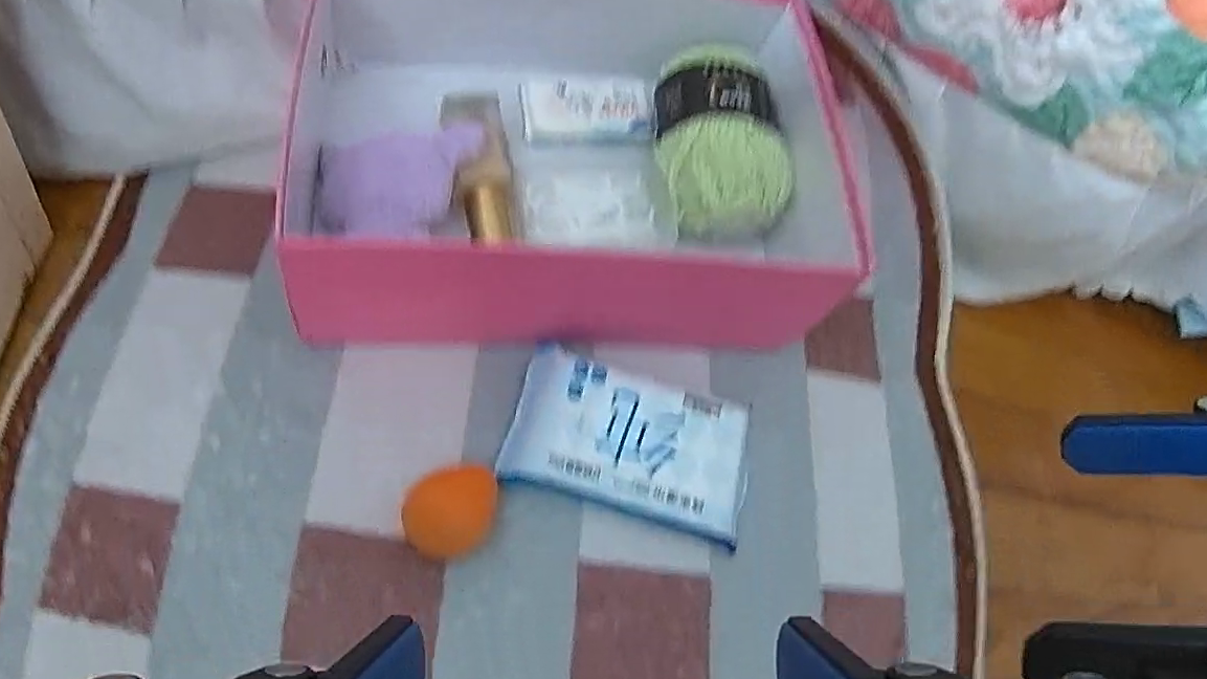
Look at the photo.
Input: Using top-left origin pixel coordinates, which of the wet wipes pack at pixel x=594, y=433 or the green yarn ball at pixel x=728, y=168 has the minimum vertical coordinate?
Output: the green yarn ball
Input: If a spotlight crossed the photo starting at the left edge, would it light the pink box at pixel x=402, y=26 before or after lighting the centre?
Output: before
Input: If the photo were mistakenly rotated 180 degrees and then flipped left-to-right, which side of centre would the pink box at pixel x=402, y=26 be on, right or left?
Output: left
